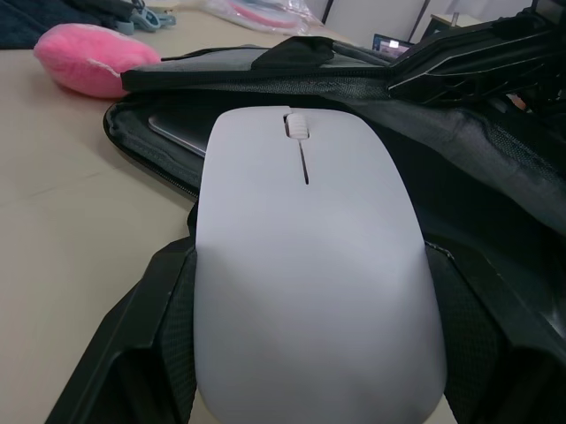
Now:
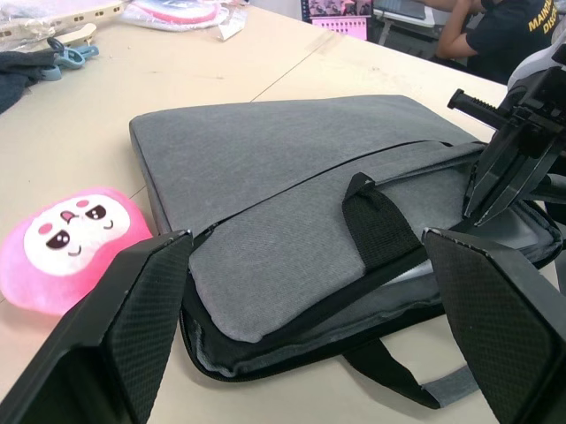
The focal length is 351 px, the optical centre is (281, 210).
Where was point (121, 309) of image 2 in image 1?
on the gripper
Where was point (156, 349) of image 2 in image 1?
on the gripper
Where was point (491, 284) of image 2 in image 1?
on the gripper
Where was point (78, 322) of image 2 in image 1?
on the gripper
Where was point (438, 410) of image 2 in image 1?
out of view
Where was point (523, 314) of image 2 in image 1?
on the gripper
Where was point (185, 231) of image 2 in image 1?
on the gripper
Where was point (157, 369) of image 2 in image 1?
on the gripper
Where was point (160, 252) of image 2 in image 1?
on the gripper
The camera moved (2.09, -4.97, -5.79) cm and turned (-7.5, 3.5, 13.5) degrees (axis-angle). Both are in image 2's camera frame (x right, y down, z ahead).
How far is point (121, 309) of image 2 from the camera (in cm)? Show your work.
Same point in image 1: it moves with the camera, so can't triangulate
Depth by eye ≈ 6.2 cm
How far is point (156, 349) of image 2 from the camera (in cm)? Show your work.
Same point in image 1: it moves with the camera, so can't triangulate
Depth by eye ≈ 7.3 cm
